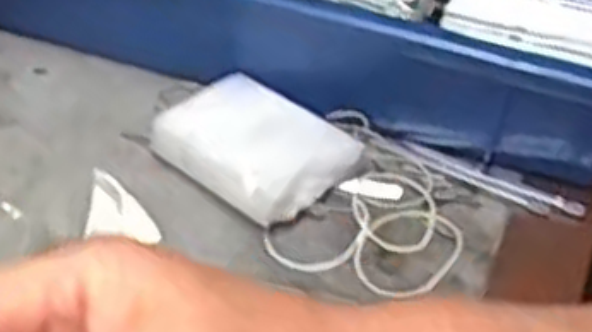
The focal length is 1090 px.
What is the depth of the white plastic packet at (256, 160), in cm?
52.4
